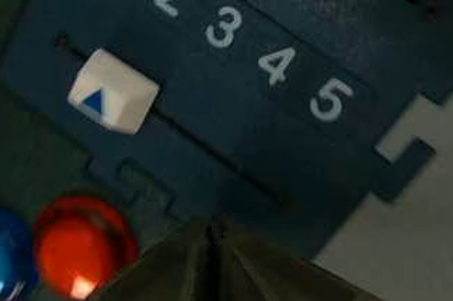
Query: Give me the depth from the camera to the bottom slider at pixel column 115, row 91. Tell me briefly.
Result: 14.2cm or so.
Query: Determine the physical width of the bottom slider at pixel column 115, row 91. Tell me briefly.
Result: Somewhere near 2.1cm.
